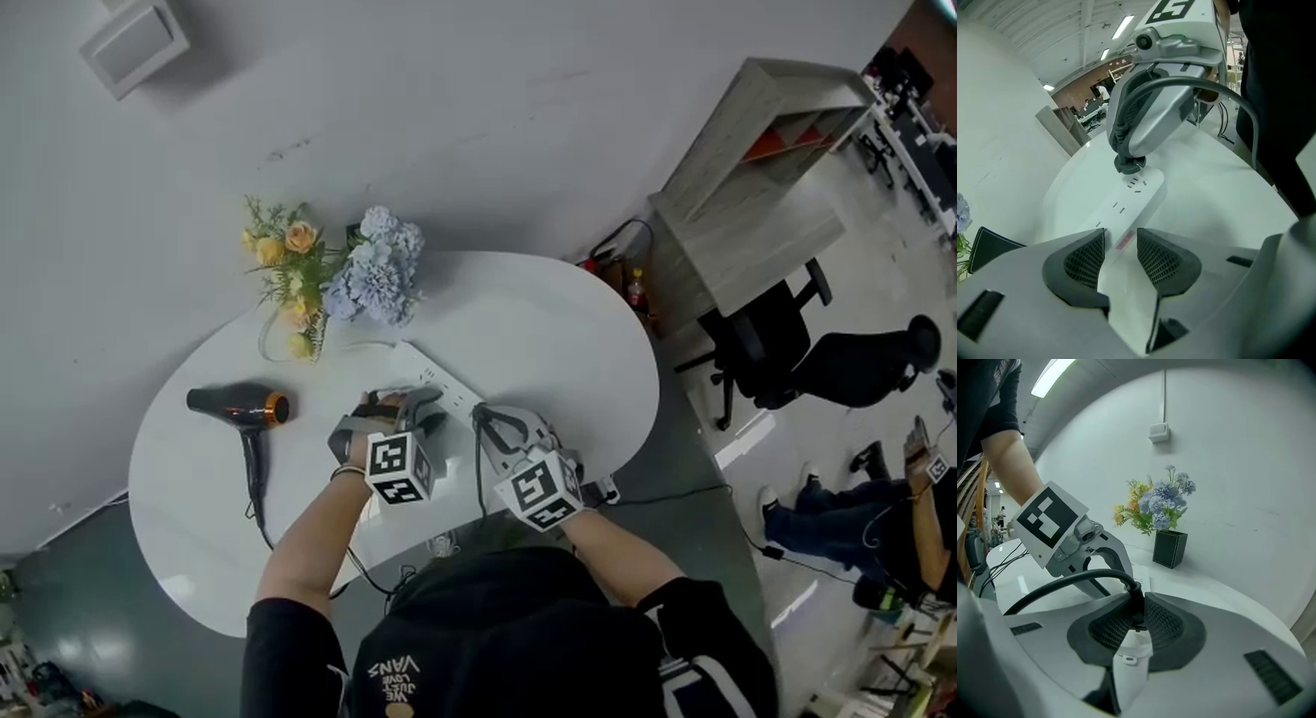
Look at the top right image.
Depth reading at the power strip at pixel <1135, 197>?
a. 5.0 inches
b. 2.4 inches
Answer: a
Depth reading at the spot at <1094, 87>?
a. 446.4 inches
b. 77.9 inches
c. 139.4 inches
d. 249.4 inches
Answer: c
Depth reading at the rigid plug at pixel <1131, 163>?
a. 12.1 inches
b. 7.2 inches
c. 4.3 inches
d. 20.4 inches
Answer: c
